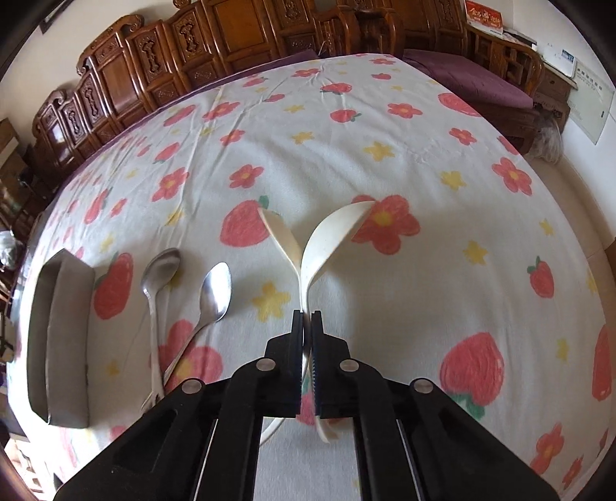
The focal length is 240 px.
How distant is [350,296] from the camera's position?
146 mm

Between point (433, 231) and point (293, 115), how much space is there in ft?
0.743

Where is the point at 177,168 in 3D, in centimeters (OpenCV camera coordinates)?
(-16.9, -12.0, 26.1)

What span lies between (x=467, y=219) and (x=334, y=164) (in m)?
0.126

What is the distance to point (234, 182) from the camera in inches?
8.59

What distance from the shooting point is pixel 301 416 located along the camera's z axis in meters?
0.116

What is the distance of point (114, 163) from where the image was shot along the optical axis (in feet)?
1.172

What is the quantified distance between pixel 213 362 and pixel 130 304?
11.2 centimetres

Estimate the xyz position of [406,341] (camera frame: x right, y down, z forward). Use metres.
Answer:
(0.059, 0.048, 0.126)

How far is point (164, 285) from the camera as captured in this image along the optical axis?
176 millimetres

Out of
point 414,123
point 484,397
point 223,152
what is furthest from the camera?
point 223,152

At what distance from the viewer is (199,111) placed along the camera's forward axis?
0.352 metres

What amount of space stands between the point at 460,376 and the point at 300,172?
0.668 ft

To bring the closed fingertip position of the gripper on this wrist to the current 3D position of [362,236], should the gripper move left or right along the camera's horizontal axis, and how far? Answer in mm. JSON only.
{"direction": "right", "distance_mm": 38}

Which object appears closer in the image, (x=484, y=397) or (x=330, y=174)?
(x=484, y=397)

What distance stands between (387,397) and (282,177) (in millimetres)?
194

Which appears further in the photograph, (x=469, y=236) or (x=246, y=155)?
(x=246, y=155)

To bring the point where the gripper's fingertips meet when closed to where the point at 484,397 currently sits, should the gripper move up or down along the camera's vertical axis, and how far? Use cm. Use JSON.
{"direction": "down", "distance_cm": 4.9}

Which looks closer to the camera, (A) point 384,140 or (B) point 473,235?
(B) point 473,235

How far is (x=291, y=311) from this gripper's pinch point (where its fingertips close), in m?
0.022

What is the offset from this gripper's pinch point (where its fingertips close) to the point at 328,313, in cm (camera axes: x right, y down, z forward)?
(1.2, -0.3, 1.4)

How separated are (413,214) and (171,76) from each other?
1.280 metres

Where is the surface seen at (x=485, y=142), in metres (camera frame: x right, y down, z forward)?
(0.211, -0.139, 0.194)

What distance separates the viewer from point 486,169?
0.572 ft

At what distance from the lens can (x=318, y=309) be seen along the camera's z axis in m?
0.145

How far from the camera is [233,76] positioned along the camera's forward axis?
76.7cm

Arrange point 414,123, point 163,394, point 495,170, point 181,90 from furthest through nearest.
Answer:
point 181,90 > point 414,123 > point 495,170 > point 163,394
